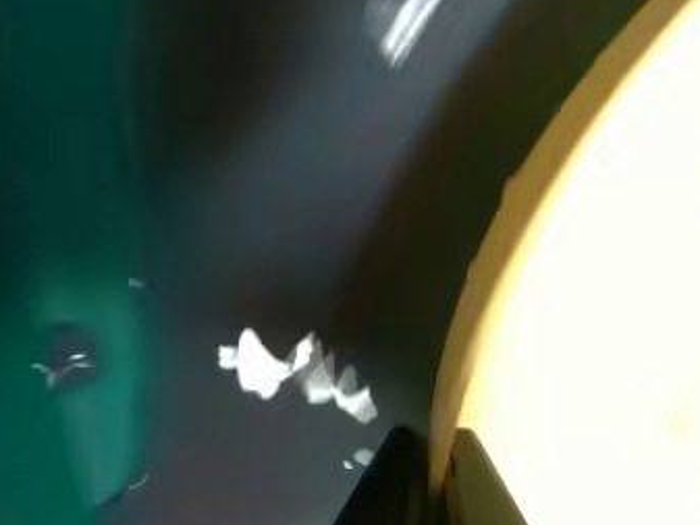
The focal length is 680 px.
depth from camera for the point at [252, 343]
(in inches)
Its depth is about 4.4 inches.
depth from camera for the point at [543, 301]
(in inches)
Its depth is about 4.1 inches.
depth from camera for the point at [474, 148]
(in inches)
Its depth is about 3.9 inches.
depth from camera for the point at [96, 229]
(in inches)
Its depth is about 3.9 inches.
